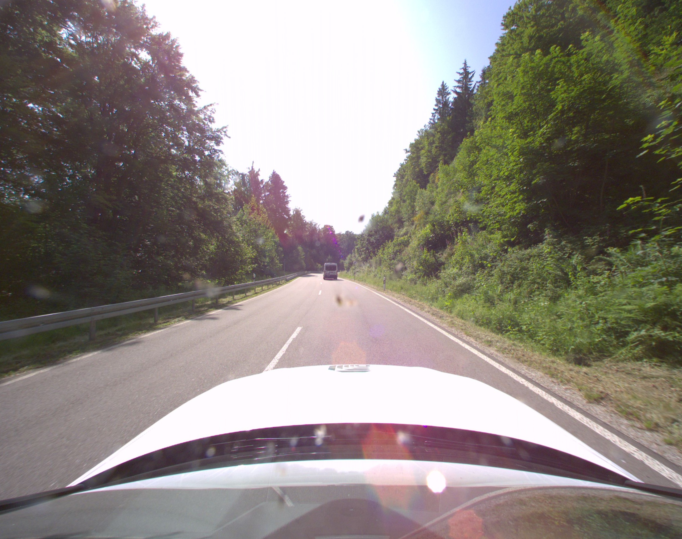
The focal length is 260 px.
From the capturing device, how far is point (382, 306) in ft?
34.2

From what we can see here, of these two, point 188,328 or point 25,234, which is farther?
point 25,234

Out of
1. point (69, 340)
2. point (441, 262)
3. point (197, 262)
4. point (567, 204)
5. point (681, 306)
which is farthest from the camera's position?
point (197, 262)

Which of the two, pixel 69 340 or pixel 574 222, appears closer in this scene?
pixel 69 340

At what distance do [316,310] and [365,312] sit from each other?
1.93 meters

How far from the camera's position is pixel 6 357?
5.31 m

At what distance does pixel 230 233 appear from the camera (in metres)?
23.1

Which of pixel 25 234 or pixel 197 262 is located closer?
pixel 25 234

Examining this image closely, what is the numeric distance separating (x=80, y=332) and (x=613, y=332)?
13.1 metres

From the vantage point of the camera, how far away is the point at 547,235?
916 cm

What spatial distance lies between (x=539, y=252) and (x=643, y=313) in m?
5.18

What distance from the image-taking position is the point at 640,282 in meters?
5.48

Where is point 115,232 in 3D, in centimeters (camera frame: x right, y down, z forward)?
(-1908, -307, 2199)

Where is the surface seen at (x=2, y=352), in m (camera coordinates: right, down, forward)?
(-7.41, 1.79, 5.75)

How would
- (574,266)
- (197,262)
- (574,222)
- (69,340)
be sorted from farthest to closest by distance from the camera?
(197,262) → (574,222) → (574,266) → (69,340)

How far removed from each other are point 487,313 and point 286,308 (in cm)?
721

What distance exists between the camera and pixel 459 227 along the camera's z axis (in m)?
19.4

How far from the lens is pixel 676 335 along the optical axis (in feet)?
13.7

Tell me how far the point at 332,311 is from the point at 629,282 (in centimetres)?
770

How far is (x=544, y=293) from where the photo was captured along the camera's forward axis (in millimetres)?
7436

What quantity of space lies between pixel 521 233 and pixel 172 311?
15.6 meters

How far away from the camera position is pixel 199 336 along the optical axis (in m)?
6.20

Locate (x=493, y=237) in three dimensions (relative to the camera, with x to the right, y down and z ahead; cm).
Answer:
(764, -159, 1267)
